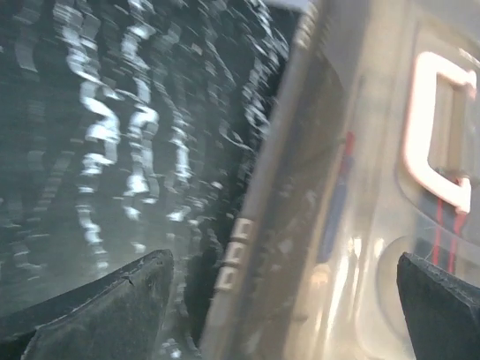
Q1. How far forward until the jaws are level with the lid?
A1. 9.3 centimeters from the fingertips.

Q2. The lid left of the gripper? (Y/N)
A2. N

